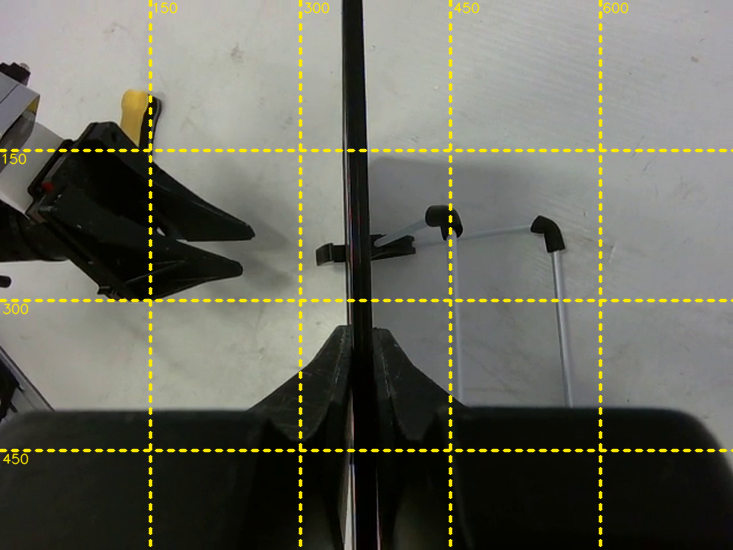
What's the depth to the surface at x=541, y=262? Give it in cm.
29.3 cm

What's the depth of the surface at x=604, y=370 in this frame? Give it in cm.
27.4 cm

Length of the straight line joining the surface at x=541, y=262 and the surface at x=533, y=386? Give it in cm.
8.0 cm

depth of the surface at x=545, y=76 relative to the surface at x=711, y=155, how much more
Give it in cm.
4.2 cm

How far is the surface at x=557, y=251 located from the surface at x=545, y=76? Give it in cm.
11.7 cm

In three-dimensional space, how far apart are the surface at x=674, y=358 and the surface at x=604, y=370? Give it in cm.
3.8 cm

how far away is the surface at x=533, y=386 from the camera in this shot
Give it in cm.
29.1 cm

